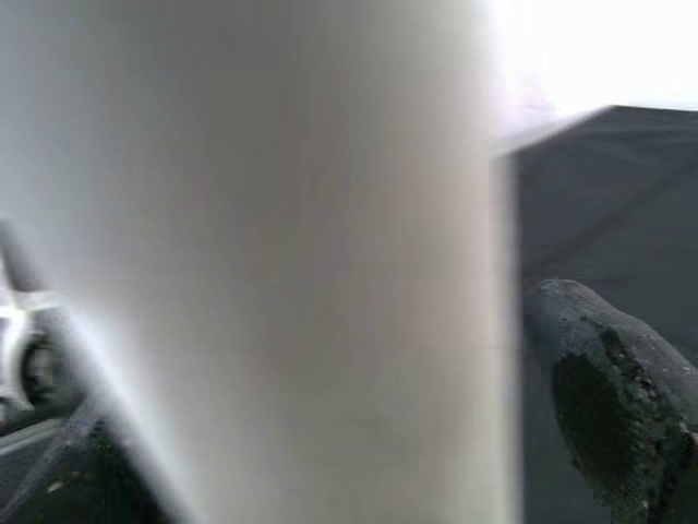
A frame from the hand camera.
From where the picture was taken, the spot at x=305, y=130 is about 67 mm away.
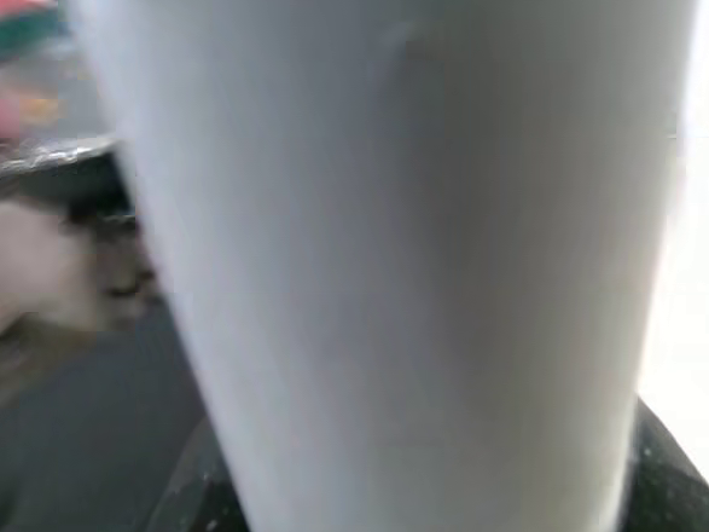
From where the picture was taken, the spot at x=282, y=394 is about 56 mm away.
